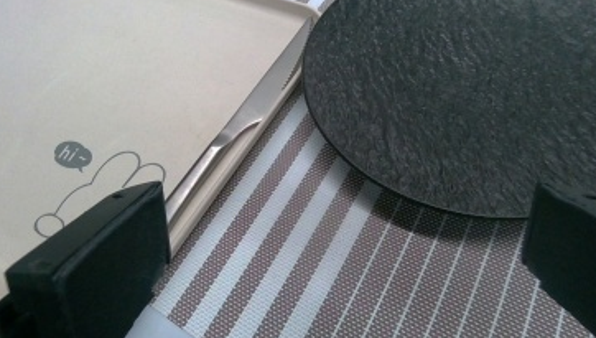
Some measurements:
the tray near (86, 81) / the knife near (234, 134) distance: 14.0 cm
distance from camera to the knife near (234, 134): 23.7 cm
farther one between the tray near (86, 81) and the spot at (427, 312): the tray near (86, 81)
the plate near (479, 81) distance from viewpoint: 22.3 cm
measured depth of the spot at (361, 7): 25.8 cm
